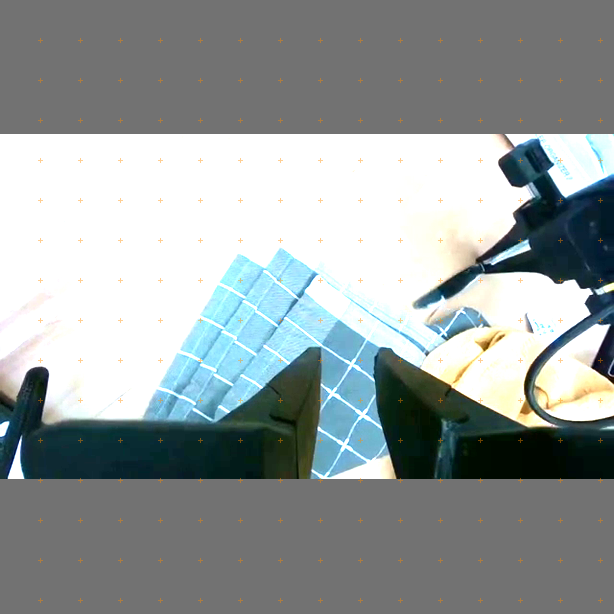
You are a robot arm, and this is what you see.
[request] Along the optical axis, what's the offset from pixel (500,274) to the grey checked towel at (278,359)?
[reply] That's about -10 cm.
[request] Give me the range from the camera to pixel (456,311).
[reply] 34 cm, roughly.
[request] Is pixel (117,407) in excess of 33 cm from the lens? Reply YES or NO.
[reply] NO.
